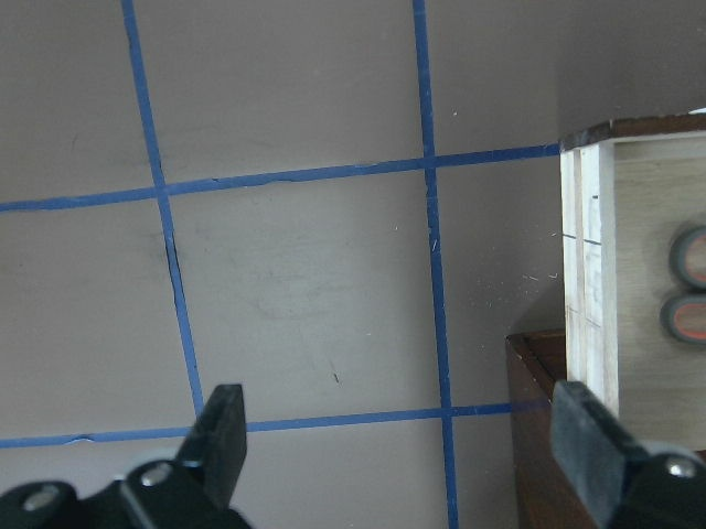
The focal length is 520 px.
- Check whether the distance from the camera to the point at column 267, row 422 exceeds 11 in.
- Yes
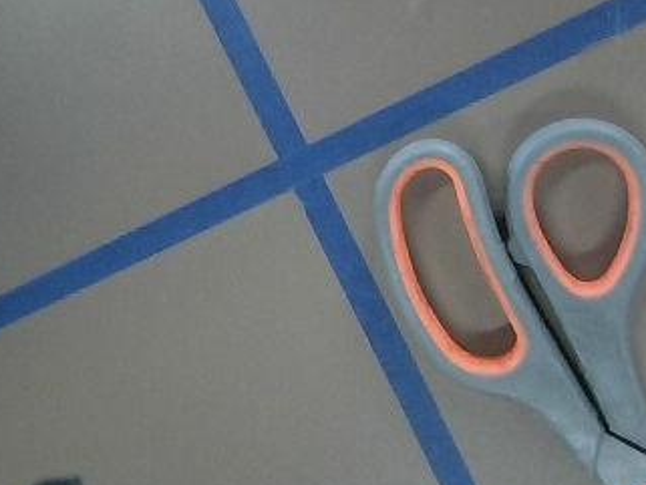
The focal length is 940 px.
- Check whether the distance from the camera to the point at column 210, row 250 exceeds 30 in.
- No
